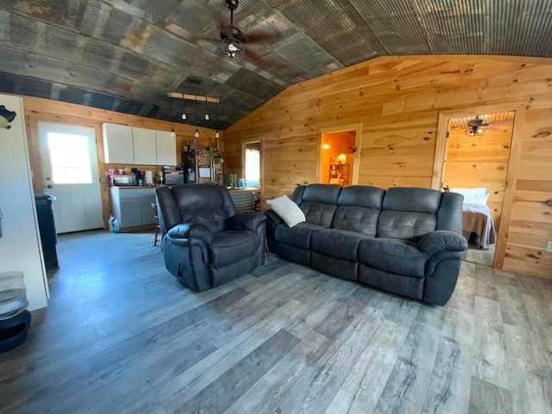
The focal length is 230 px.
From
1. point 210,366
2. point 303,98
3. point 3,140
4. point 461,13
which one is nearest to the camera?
point 210,366

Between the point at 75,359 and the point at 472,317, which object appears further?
the point at 472,317

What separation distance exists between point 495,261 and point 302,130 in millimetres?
3560

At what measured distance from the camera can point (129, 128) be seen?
4.51 meters

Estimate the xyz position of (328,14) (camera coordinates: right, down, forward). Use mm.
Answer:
(563, -2077, 2481)

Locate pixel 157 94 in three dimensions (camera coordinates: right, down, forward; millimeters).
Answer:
(-2122, -2022, 4124)

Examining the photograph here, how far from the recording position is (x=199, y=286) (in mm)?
2200

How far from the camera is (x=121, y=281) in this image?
8.05ft

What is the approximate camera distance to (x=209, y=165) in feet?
18.7

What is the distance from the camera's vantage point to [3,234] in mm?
1761

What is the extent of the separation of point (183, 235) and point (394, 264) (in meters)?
1.99

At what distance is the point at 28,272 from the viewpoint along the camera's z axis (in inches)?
73.9

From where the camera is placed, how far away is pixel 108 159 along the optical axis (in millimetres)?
4380

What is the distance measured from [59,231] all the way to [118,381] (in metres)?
4.21

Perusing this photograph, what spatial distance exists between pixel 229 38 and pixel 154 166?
3.75 metres

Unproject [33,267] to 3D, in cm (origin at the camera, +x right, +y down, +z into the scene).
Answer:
(-201, 50, 190)

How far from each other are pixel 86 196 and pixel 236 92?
11.4ft

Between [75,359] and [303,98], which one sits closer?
[75,359]

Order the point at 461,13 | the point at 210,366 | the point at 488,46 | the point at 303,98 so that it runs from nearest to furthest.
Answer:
1. the point at 210,366
2. the point at 461,13
3. the point at 488,46
4. the point at 303,98

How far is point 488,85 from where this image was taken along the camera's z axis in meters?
2.80

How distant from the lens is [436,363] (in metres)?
1.43

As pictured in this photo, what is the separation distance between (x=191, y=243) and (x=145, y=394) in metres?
1.14

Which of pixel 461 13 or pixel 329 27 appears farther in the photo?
pixel 329 27
